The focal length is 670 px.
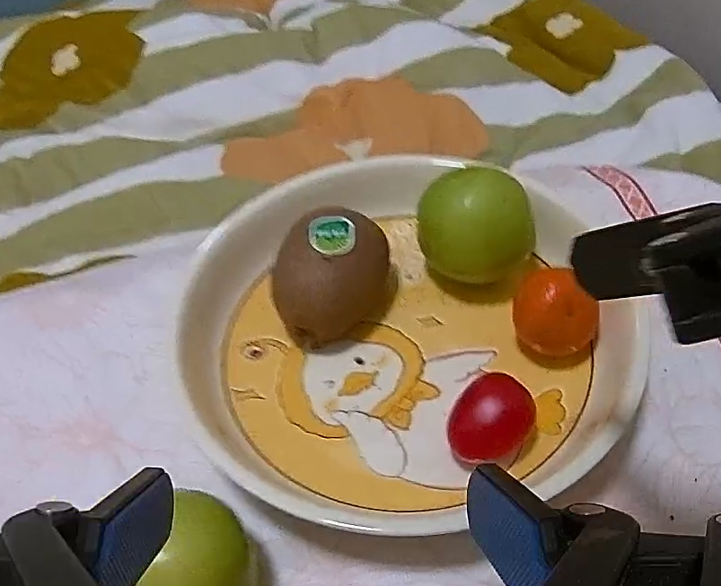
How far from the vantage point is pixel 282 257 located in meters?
0.290

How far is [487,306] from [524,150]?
42.5cm

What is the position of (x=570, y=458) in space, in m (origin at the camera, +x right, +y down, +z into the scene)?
(0.074, 0.057, 0.223)

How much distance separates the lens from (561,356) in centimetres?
27.9

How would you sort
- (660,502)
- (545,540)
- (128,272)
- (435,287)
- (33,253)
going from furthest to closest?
(33,253) → (128,272) → (435,287) → (660,502) → (545,540)

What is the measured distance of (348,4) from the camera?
0.855m

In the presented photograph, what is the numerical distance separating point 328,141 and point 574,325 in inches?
19.78

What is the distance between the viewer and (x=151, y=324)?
0.318m

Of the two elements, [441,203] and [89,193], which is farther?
[89,193]

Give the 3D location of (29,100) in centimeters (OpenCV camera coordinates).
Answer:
(-45.6, -27.5, 82.6)

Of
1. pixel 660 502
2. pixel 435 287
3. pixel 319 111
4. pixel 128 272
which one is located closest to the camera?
pixel 660 502

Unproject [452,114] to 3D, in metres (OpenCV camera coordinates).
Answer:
(0.102, -0.196, 0.715)

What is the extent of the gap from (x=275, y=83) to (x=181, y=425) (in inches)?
23.12

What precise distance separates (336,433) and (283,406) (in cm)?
2.6

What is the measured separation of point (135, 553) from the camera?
120 mm

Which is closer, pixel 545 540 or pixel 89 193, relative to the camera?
pixel 545 540

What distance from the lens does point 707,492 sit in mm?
237

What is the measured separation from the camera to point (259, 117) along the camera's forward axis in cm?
75.9

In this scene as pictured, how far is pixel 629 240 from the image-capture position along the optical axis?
16.3cm

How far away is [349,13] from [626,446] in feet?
2.403

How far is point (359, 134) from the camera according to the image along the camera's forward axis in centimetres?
71.9

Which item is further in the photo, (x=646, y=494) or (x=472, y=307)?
(x=472, y=307)

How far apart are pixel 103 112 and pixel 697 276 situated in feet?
2.648
